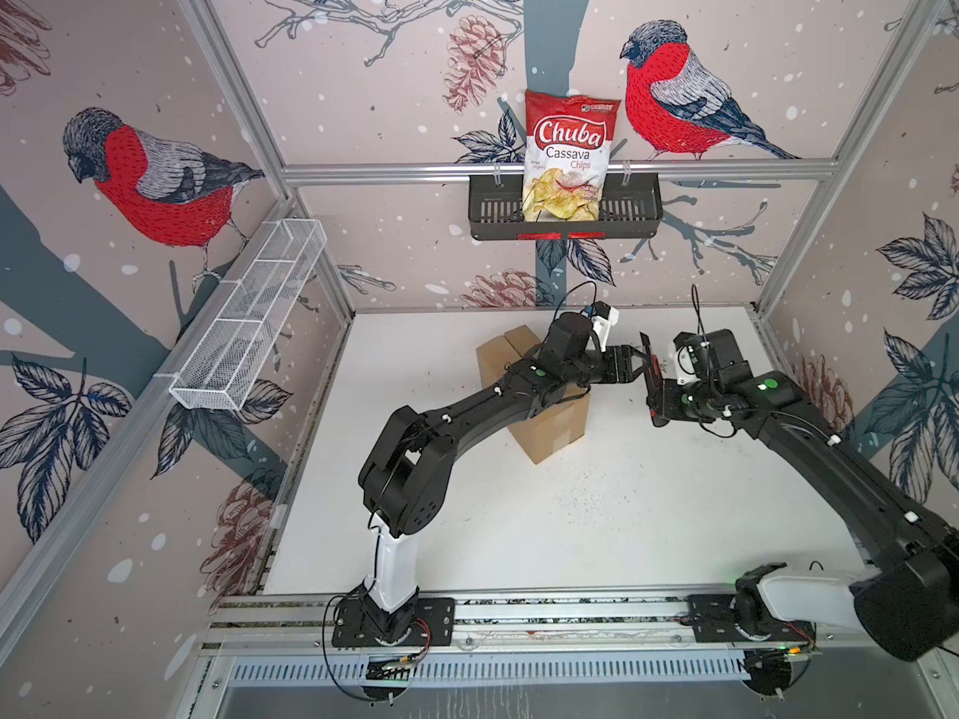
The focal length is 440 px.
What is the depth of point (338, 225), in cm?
107.8
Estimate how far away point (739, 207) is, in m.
1.05
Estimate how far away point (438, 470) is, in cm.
48.5
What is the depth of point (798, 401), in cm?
53.4
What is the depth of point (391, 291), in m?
1.23
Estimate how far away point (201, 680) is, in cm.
70.5
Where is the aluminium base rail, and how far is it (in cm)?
(579, 639), 73.3 cm
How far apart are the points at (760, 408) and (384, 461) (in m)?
0.46
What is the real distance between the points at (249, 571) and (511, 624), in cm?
52.6
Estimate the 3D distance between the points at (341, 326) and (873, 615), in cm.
127.0
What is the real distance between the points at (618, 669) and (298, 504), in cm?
67.8
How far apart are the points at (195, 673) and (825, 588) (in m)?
0.96
